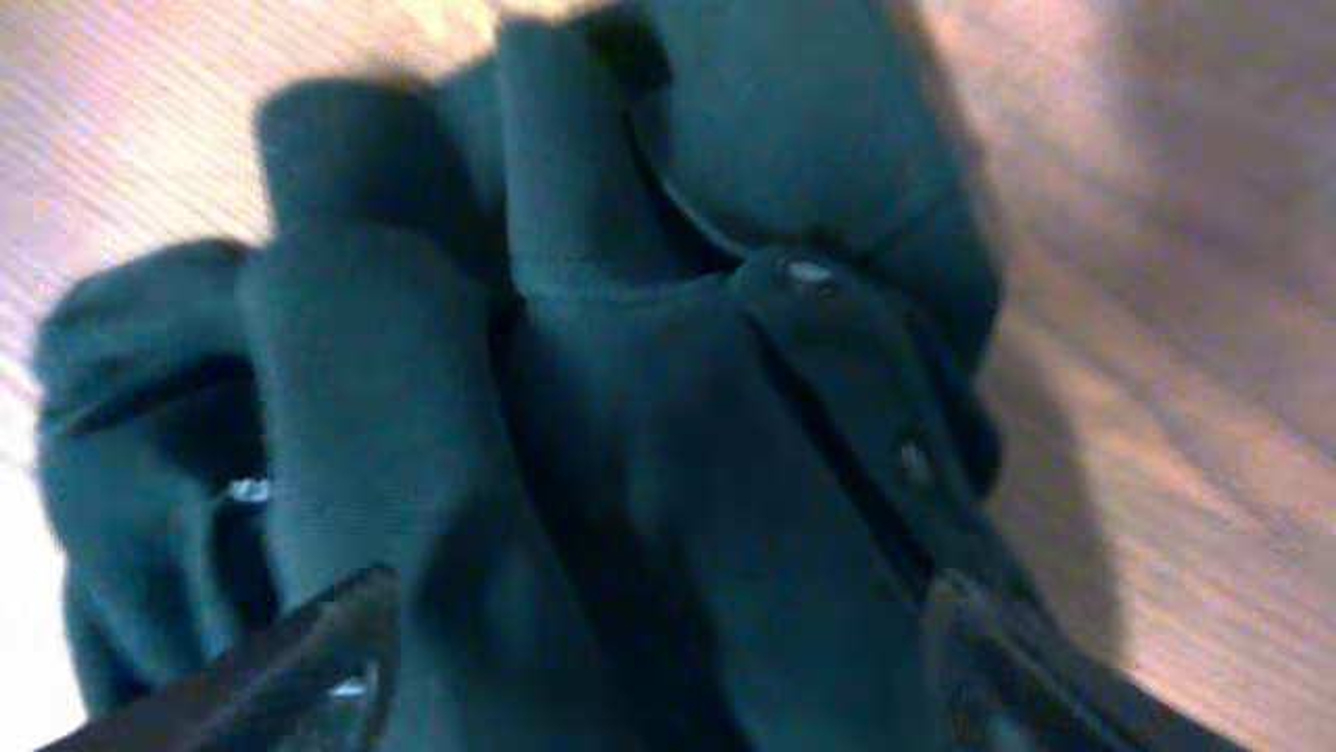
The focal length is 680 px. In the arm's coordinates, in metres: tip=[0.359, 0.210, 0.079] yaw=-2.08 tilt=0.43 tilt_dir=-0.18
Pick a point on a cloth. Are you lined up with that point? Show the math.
Cloth: pixel (669, 669)
Spot straight below the gripper: (677, 579)
Offset right in the picture ≈ -0.001 m
Offset up in the picture ≈ -0.013 m
Picture right, in the arm's axes = (cos(yaw), sin(yaw)) = (cos(-2.08), sin(-2.08)) = (-0.487, -0.873)
Picture up, in the arm's axes = (-sin(yaw), cos(yaw)) = (0.873, -0.487)
Move = offset right × picture right + offset up × picture up = -0.001 × (-0.487, -0.873) + (-0.013) × (0.873, -0.487) = (-0.011, 0.007) m
Goal = tip + move = (0.359, 0.210) + (-0.011, 0.007) = (0.348, 0.217) m
Distance to move = √((-0.011)² + 0.007²) = 0.013 m
Lined up (within 0.02 m)? 0.013 < 0.02, so yes
